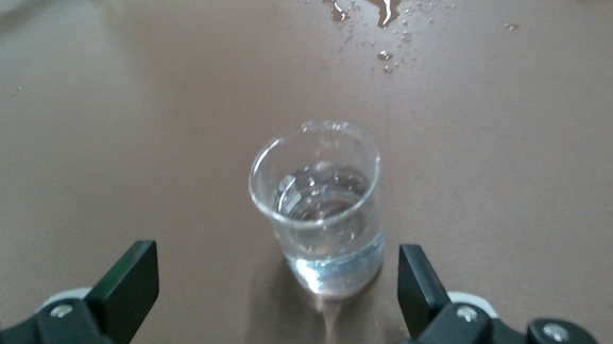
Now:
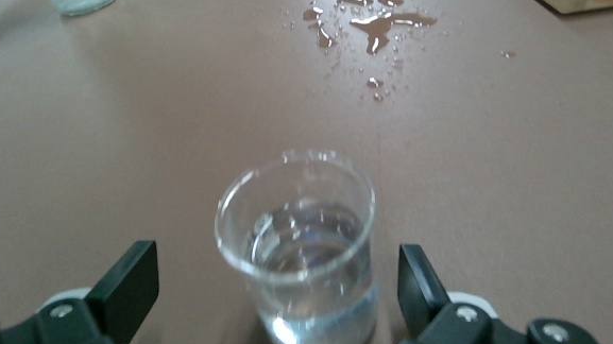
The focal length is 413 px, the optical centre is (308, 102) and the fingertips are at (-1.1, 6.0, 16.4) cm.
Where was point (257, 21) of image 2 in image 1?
out of view
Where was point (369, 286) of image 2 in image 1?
[375, 235]
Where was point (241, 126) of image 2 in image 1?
[264, 99]
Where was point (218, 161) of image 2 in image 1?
[245, 130]
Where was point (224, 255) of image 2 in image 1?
[258, 206]
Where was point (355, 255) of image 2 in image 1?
[363, 205]
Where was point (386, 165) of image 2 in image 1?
[393, 132]
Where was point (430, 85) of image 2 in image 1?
[436, 57]
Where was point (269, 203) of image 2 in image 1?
[292, 166]
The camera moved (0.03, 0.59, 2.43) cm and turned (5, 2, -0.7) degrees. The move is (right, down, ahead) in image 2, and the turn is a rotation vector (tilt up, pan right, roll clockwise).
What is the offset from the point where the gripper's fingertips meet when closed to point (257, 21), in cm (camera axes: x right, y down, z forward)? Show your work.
In image 1: out of view, so can't triangulate
Estimated depth ≈ 37.6 cm
Right of the camera = (x − centre x) × depth ÷ focal length = (257 − 308) × 37.6 ÷ 413 = -4.6 cm
Down from the camera = (y − centre y) × depth ÷ focal length = (21 − 102) × 37.6 ÷ 413 = -7.4 cm
From the fingertips = (right, down, depth) − fingertips = (-4.6, -7.4, 37.6) − (-1.1, 6.0, 16.4) = (-3.5, -13.4, 21.2) cm
Is that point where the fingertips would close? no
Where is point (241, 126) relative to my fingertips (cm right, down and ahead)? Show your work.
In image 1: (264, 99)
Lens distortion: small
Corrected for the turn = (264, 99) rotated by (-5, -2, 0.7) degrees = (249, 135)
Shift in y = 135 − 126 = 9 px, too small to triangulate
Estimated depth ≈ 25.6 cm
Right of the camera = (x − centre x) × depth ÷ focal length = (241 − 308) × 25.6 ÷ 413 = -4.2 cm
Down from the camera = (y − centre y) × depth ÷ focal length = (126 − 102) × 25.6 ÷ 413 = 1.5 cm
From the fingertips = (right, down, depth) − fingertips = (-4.2, 1.5, 25.6) − (-1.1, 6.0, 16.4) = (-3.1, -4.5, 9.2) cm
Is that point where the fingertips would close? no
